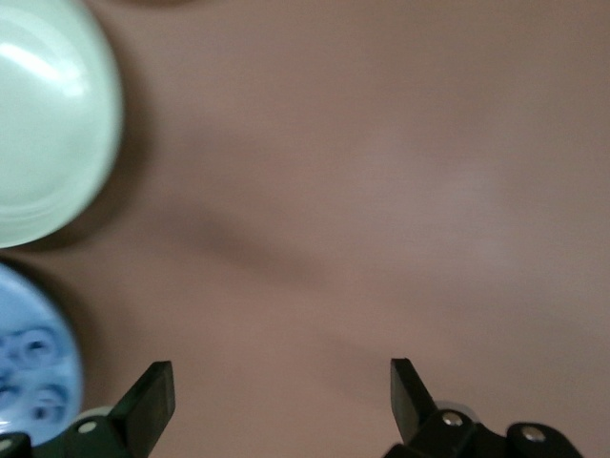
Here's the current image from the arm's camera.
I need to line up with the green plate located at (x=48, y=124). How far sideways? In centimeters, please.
left: 17.1
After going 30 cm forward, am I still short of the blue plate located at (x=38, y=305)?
No
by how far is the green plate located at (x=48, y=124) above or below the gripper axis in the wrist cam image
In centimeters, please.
up: 12.3
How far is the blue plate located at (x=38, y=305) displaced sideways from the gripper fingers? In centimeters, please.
left: 19.2
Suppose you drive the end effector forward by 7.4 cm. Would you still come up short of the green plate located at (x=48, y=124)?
Yes
